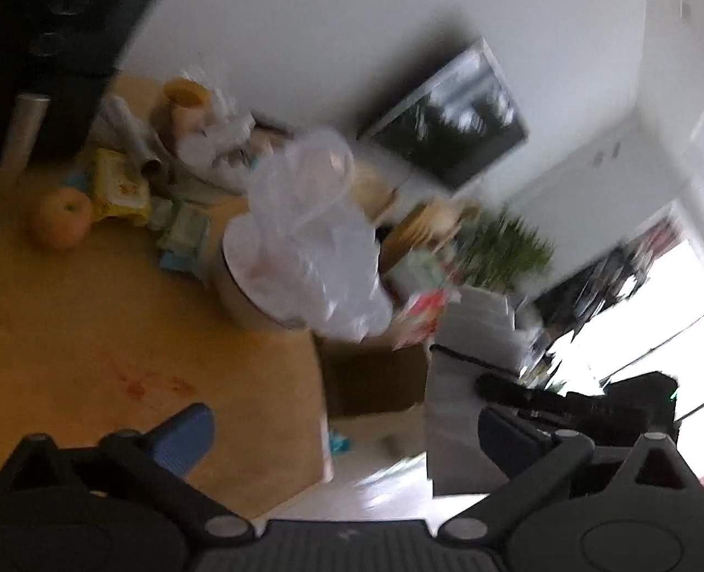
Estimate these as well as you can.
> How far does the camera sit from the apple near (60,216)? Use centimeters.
Approximately 35.3 centimeters
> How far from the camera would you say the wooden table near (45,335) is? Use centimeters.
Approximately 32.7 centimeters
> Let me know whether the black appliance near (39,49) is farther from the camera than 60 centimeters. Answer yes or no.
No
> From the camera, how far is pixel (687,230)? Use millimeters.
Approximately 2336 millimeters
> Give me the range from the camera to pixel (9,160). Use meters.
Approximately 0.318 meters
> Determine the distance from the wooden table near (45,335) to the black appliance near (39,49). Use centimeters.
Approximately 30.9 centimeters
